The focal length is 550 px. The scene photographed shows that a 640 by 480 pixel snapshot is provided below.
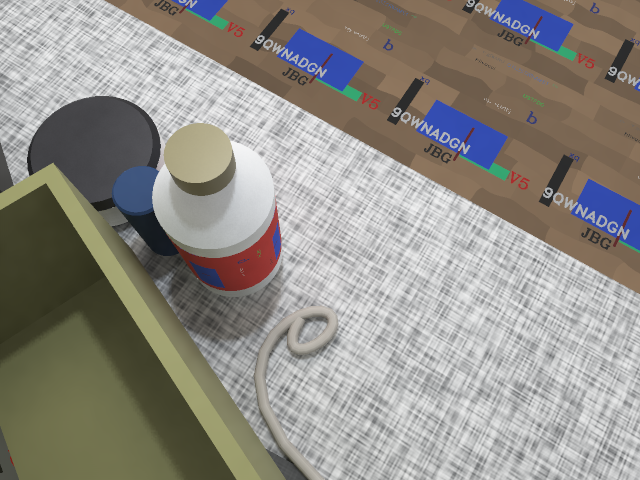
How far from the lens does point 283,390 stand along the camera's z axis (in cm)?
33.8

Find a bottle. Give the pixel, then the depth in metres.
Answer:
(219, 210), 0.259 metres

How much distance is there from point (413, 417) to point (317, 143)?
0.645 ft

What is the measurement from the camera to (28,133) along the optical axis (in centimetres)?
39.7

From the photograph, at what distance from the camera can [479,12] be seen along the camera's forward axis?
54.28 inches

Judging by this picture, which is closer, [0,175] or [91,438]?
[91,438]

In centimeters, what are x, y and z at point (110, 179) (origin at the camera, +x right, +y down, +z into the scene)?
(-13.1, -3.8, 34.7)

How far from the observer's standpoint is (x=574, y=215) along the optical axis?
119.0 centimetres

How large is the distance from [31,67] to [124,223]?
155 millimetres

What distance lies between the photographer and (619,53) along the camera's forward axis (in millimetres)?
1342

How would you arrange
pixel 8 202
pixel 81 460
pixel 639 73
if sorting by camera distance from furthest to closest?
pixel 639 73 → pixel 81 460 → pixel 8 202

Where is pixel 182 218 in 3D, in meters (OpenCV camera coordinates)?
(-0.065, -0.010, 0.263)

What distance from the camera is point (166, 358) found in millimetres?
225

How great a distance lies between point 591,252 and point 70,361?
3.594 feet

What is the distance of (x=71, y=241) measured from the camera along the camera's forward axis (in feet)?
0.99

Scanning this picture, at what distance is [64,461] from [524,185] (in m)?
1.10

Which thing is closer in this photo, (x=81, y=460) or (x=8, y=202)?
(x=8, y=202)

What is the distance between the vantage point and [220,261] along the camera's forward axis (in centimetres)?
28.9
